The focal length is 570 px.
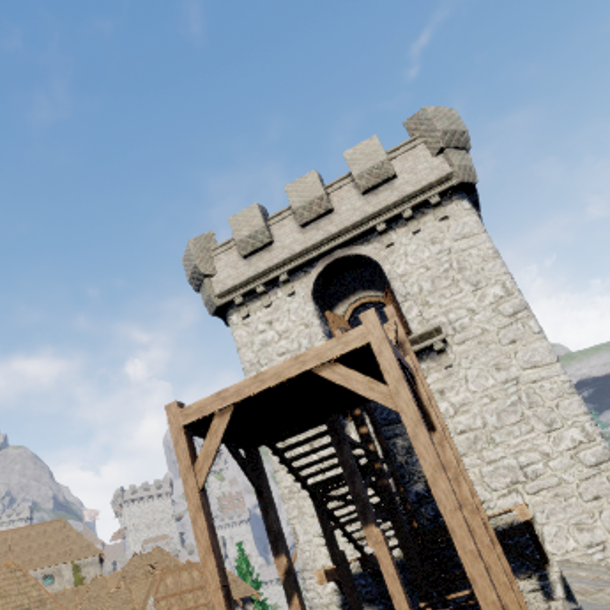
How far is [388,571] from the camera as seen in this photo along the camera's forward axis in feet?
34.8

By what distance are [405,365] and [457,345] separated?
856 centimetres

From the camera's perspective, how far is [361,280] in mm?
22314

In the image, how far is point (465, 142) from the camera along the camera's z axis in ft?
69.7

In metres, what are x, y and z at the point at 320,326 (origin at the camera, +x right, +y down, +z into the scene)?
(0.49, 0.84, 20.72)

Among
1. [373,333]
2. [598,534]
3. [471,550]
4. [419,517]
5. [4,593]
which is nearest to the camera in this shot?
[471,550]

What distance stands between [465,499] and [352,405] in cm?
282

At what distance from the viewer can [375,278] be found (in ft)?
72.6

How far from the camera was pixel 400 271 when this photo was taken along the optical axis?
2050 cm

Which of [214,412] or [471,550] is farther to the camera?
[214,412]

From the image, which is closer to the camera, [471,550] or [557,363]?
[471,550]

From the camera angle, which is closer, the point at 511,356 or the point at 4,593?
the point at 511,356

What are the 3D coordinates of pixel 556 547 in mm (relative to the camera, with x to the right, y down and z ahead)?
(6876, 6774, 16038)

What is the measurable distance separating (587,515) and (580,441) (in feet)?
6.66

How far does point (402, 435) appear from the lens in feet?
60.7

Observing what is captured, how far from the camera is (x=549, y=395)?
1749cm

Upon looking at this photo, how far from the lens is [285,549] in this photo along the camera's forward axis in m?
11.5

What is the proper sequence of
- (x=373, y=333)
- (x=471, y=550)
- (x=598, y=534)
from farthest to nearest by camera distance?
(x=598, y=534), (x=373, y=333), (x=471, y=550)

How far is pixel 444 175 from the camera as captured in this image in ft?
67.6

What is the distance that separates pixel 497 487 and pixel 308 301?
8.92m

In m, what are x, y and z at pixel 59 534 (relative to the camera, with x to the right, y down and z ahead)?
(-28.20, 26.42, 60.41)

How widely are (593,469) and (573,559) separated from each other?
2522mm

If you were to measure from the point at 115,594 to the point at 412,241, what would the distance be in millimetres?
37145
